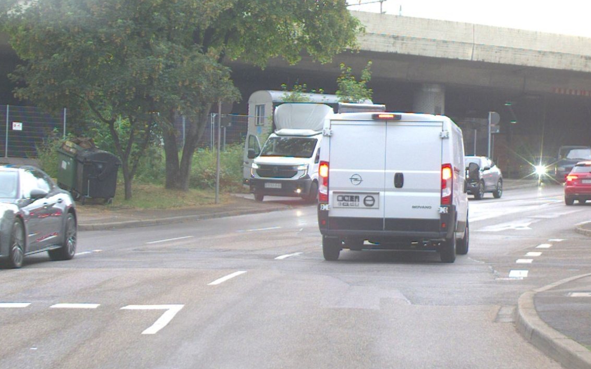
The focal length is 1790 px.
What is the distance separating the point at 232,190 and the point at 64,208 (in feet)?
104

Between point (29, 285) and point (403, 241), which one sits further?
point (403, 241)

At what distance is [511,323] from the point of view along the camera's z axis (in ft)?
57.1

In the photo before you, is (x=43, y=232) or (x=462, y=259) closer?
(x=43, y=232)

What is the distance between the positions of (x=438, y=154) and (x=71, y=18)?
2401 centimetres

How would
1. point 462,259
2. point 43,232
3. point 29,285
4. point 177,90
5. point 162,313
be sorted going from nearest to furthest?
point 162,313
point 29,285
point 43,232
point 462,259
point 177,90

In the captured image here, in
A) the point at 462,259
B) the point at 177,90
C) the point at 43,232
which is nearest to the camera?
the point at 43,232

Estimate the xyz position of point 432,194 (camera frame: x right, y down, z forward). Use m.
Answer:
(2.00, 0.14, 26.05)

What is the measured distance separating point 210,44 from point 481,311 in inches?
1398

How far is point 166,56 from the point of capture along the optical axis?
157ft

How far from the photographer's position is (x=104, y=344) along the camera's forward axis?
48.9 feet

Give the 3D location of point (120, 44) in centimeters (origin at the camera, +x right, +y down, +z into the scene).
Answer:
(-460, -365, 4692)

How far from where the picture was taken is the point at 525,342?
1566 cm

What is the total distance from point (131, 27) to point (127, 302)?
2814 centimetres

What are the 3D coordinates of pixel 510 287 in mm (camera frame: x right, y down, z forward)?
(2679, 1283, 22265)

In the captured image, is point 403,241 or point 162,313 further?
point 403,241

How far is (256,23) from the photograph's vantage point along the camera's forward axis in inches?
2044

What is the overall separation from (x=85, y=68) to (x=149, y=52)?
2.72 metres

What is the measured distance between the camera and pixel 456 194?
26.0m

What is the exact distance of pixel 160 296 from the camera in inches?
788

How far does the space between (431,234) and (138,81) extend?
72.7ft

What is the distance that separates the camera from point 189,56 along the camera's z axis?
47224mm

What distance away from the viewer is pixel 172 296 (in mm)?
20026
